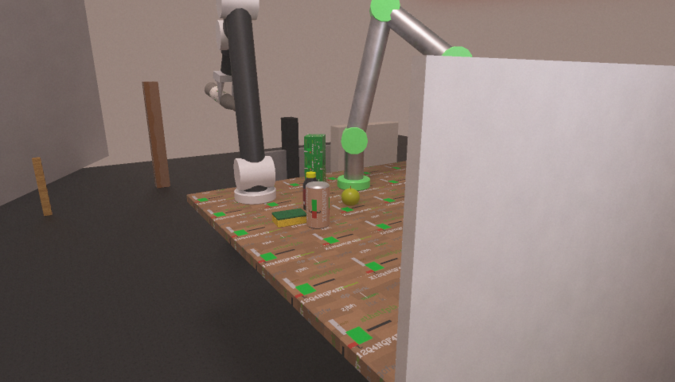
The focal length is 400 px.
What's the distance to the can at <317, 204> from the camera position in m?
1.08 meters
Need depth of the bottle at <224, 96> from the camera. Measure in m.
1.64 meters
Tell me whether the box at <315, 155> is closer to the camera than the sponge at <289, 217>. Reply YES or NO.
NO
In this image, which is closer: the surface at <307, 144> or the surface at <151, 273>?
the surface at <307, 144>
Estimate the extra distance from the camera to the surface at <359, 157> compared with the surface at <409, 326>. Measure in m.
0.98 meters
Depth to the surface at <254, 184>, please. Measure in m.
1.31 meters
